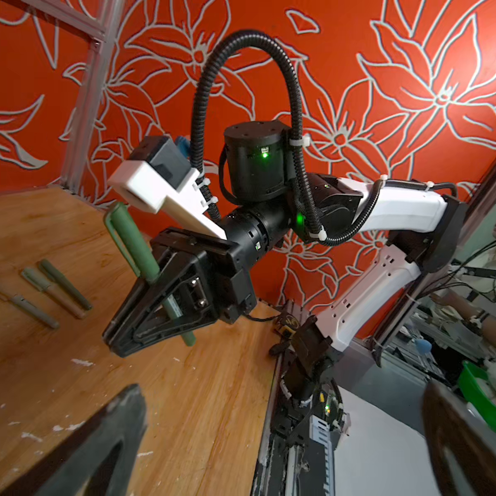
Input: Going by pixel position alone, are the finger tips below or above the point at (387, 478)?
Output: above
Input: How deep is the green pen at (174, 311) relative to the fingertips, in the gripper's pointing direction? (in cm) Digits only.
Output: 11.2
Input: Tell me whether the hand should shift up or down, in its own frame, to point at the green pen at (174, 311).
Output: down
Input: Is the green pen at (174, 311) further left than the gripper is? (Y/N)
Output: Y
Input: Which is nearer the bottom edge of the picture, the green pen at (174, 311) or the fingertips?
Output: the fingertips
